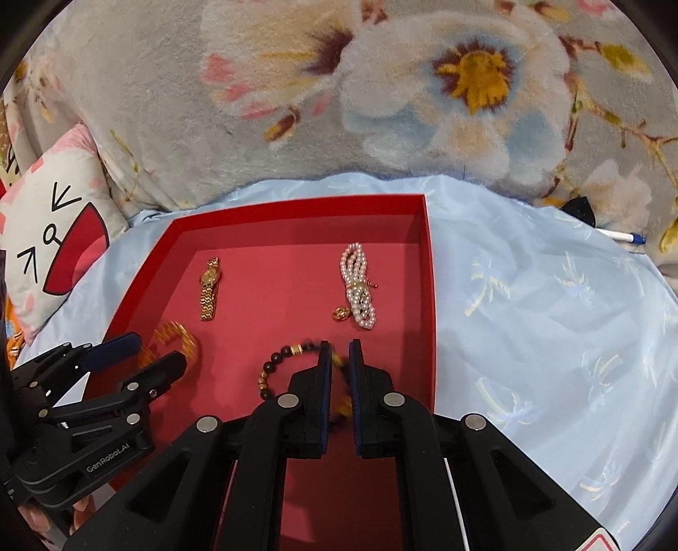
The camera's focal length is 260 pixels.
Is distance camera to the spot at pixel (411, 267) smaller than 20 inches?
Yes.
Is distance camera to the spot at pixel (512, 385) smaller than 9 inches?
Yes.
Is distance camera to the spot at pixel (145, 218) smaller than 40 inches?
Yes.
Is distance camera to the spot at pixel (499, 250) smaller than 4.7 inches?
No.
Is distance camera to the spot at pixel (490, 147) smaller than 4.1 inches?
No.
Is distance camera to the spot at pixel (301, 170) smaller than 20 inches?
Yes.
